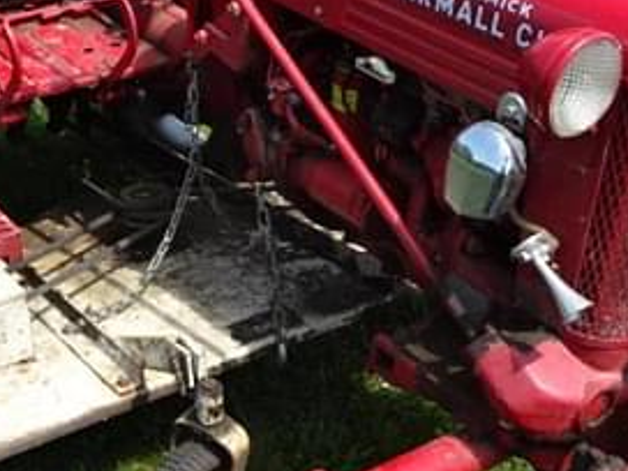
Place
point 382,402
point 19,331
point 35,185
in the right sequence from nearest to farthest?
1. point 19,331
2. point 382,402
3. point 35,185

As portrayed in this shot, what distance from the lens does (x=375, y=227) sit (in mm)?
2660

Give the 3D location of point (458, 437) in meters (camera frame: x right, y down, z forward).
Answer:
(0.27, 0.38, 2.23)

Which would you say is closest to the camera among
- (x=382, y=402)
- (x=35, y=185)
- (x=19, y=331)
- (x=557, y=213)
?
(x=557, y=213)

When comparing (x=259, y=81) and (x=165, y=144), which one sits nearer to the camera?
(x=259, y=81)

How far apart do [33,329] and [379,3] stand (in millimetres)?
1142

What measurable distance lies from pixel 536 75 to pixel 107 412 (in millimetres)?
1247

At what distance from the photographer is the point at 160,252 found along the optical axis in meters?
2.98

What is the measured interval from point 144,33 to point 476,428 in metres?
1.62

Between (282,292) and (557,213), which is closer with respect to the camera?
(557,213)

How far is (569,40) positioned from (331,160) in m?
0.95

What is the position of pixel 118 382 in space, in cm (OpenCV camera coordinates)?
(-44, 33, 260)

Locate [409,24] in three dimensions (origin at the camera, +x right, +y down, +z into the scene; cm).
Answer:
(19, -41, 230)

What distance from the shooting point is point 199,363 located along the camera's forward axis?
268cm

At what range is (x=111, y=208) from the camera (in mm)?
3422

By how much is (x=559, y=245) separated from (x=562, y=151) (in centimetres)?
17

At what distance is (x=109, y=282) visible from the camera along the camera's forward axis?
308 cm

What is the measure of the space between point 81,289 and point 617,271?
148 centimetres

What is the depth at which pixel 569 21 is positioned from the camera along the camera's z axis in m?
2.01

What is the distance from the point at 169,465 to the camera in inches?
96.0

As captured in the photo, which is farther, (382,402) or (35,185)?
(35,185)

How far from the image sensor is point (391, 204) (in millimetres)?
2369

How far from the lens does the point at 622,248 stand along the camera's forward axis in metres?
2.08
